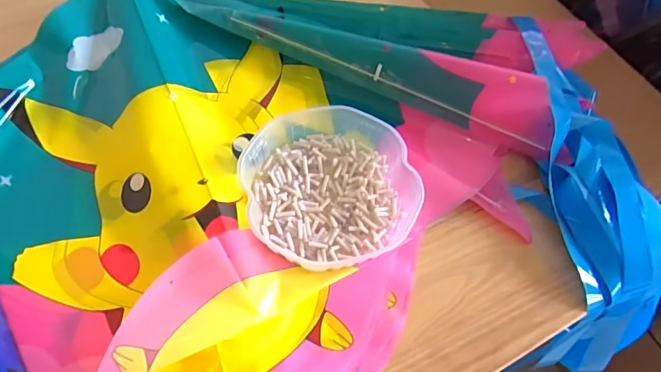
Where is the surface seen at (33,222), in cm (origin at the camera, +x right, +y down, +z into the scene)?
(-27.6, 3.3, 41.7)

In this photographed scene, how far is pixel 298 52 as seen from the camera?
496 millimetres

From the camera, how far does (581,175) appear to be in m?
0.431

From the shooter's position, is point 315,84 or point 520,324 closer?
point 520,324

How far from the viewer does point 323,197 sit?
1.395 feet

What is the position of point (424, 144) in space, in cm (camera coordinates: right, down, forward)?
(10.0, -4.4, 47.7)

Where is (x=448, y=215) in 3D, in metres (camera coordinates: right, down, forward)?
(0.114, 0.029, 0.435)

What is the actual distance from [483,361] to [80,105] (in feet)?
1.514

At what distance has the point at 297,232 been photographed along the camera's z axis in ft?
1.320

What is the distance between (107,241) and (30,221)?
81 millimetres

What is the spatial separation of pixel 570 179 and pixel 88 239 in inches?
17.80

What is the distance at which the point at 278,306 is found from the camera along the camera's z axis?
0.375 m

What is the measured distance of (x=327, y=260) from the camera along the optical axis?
39.4 centimetres

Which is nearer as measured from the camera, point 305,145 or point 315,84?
point 305,145

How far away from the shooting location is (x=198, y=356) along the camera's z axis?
0.354 meters

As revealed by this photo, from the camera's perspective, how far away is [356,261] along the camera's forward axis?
1.305 ft

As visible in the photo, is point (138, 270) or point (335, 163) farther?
point (335, 163)

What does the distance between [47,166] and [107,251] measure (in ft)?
0.385

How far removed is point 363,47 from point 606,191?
276 millimetres

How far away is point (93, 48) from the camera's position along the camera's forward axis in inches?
18.92

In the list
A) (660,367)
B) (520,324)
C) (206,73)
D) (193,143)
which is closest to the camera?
(520,324)

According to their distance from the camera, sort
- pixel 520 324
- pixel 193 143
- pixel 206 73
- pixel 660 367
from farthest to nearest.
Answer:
1. pixel 660 367
2. pixel 206 73
3. pixel 193 143
4. pixel 520 324

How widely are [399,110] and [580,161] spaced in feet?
0.614
